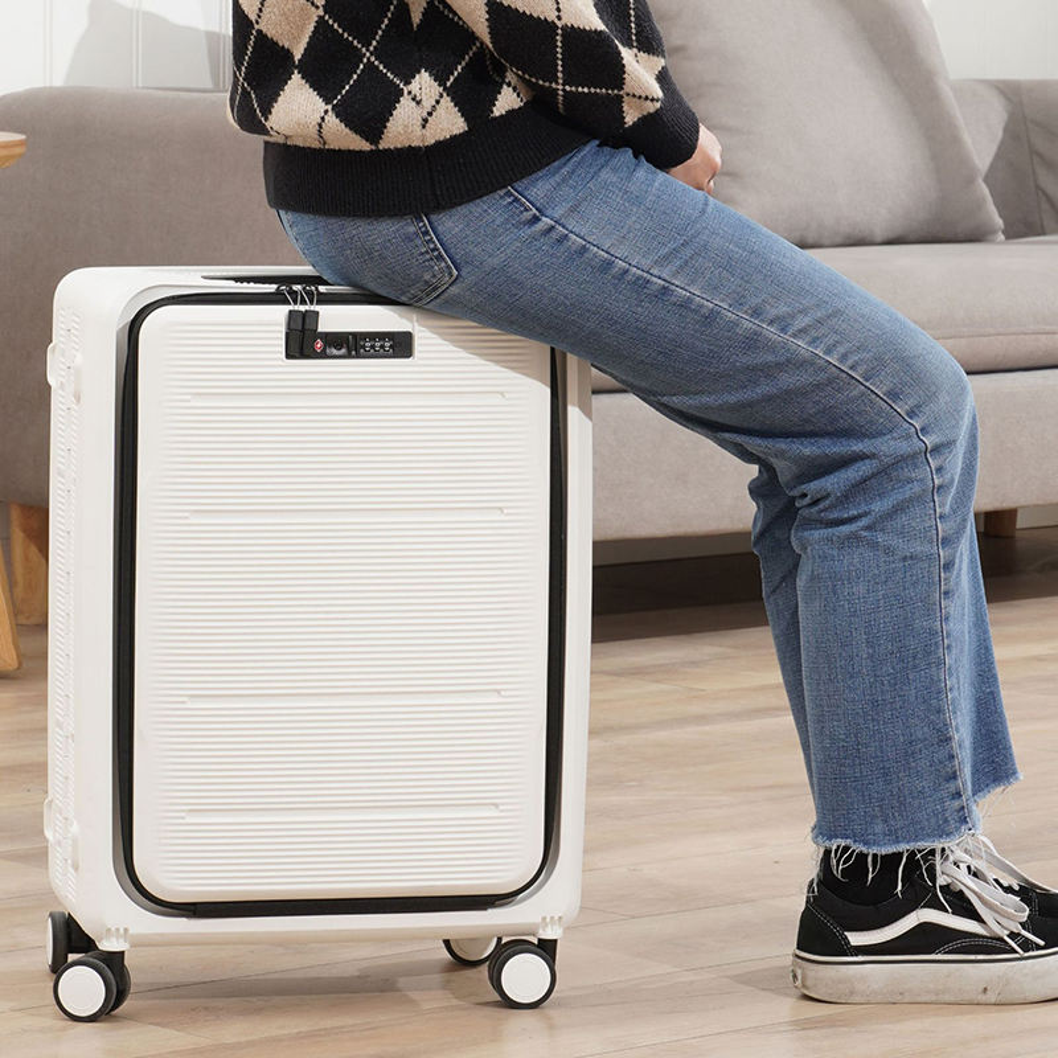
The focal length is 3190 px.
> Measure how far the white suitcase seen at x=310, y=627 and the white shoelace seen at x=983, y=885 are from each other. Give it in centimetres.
About 54.5 centimetres, straight-line.
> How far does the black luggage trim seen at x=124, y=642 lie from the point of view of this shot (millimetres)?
About 2335 millimetres.
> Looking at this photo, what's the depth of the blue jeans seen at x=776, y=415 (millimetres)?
Somewhere near 2327 millimetres.
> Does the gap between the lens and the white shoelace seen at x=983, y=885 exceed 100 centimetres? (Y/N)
Y
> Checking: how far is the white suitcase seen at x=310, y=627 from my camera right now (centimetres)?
Roughly 233.5 centimetres.
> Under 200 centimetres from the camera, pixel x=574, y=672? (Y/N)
N
